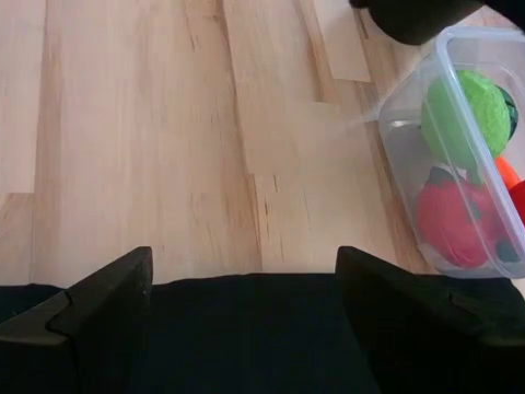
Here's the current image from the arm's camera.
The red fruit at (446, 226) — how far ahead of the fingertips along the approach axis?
About 12.1 cm
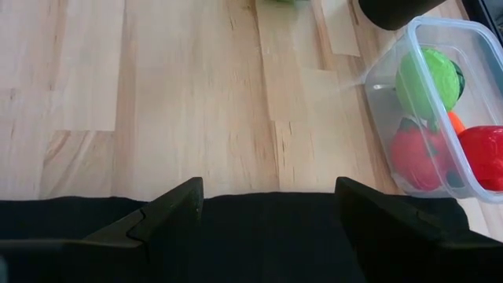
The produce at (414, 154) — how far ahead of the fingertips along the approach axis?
About 12.2 cm
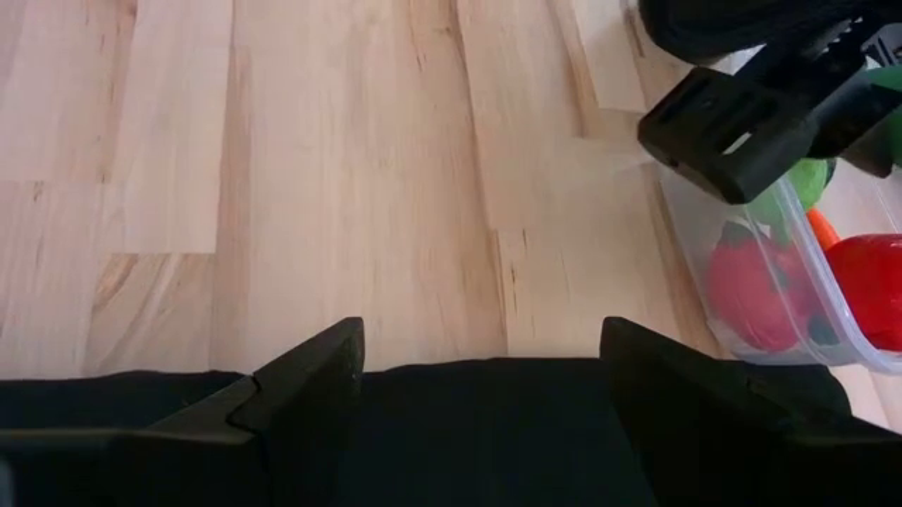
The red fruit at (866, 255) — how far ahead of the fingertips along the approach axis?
About 10.7 cm
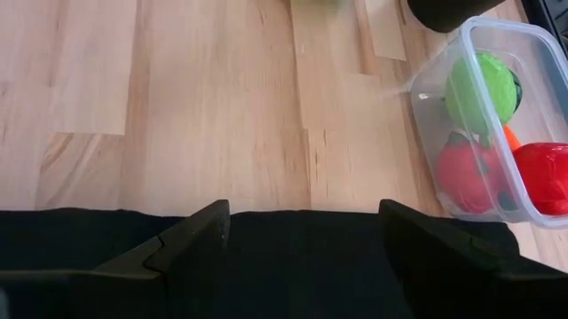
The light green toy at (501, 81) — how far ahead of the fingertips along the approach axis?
About 13.9 cm
